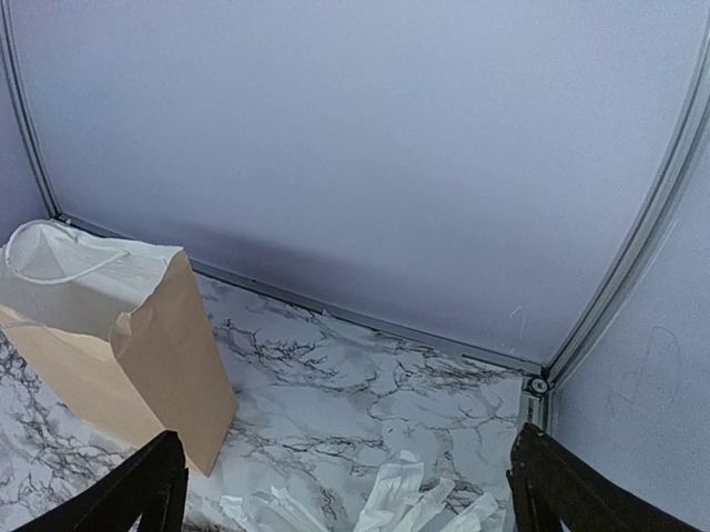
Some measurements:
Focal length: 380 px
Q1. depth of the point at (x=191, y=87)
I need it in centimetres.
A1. The range from the camera to the point at (x=191, y=87) is 48.2 centimetres.

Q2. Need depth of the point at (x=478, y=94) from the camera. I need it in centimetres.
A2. The range from the camera to the point at (x=478, y=94) is 37.0 centimetres.

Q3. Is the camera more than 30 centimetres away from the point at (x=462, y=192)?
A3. Yes

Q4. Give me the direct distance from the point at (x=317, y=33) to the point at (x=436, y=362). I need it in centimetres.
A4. The segment joining the point at (x=317, y=33) and the point at (x=436, y=362) has a length of 47.2 centimetres.

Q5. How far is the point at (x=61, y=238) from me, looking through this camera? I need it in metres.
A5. The distance between the lens and the point at (x=61, y=238) is 0.316 metres.

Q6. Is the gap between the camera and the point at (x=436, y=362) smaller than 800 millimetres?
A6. Yes

